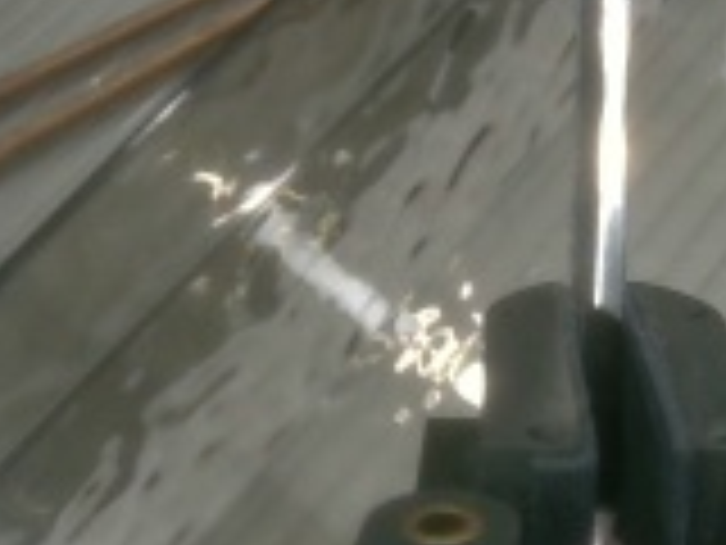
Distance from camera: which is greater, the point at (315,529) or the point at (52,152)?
the point at (52,152)
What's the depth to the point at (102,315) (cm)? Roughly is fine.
21cm
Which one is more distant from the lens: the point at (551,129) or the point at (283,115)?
the point at (551,129)
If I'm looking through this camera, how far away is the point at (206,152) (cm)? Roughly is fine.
21cm
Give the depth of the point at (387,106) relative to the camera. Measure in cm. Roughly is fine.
20cm
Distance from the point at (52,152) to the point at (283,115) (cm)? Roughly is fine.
11cm
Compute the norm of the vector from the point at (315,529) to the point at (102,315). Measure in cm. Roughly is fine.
7cm
